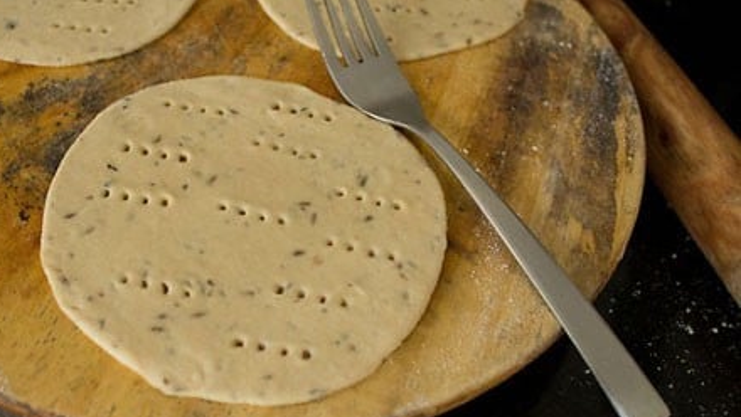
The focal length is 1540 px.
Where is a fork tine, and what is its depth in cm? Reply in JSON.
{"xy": [337, 22], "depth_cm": 51.4}
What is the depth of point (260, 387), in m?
0.42
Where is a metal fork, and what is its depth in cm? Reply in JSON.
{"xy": [406, 111], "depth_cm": 48.6}
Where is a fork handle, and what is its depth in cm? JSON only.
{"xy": [561, 298], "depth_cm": 43.6}
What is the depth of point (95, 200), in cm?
45.5
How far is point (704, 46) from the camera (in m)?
0.63
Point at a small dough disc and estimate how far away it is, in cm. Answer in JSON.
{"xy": [243, 237], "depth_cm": 44.8}
